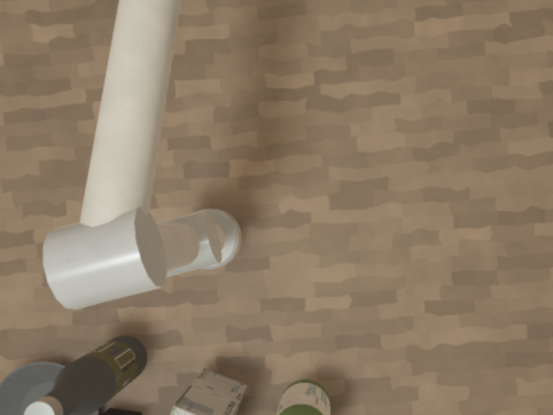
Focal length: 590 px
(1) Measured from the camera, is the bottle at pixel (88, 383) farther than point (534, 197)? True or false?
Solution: false
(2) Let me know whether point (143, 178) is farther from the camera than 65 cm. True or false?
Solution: false
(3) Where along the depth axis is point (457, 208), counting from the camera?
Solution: 75.9 cm
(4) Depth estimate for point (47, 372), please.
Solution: 79.4 cm
